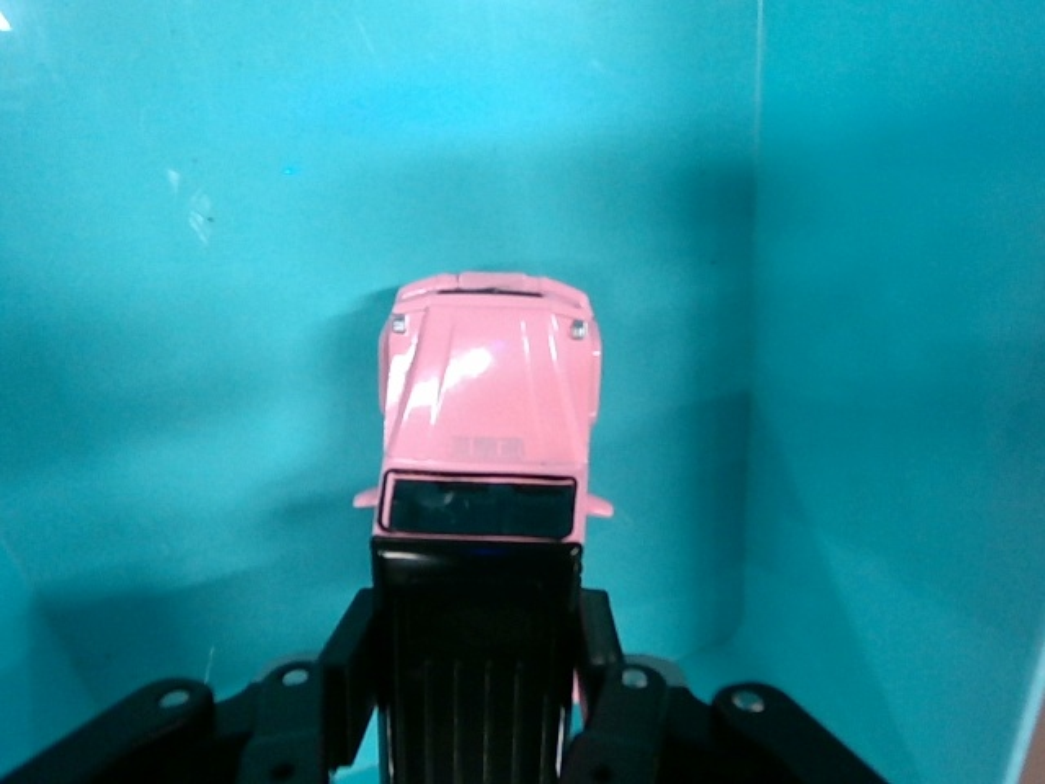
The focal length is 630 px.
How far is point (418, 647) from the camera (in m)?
0.142
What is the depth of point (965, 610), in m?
0.152
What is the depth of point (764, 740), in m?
0.097
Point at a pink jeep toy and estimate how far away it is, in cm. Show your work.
Location: (492, 355)
Endpoints: (380, 403), (595, 409)
Apparent span = sqrt((595 - 380)**2 + (409 - 403)**2) = 215 px
Actual span ~ 5.1 cm
Depth = focal length * actual span / apparent span = 630 * 5.1 / 215 = 14.9 cm
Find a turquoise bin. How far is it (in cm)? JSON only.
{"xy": [789, 195], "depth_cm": 17.5}
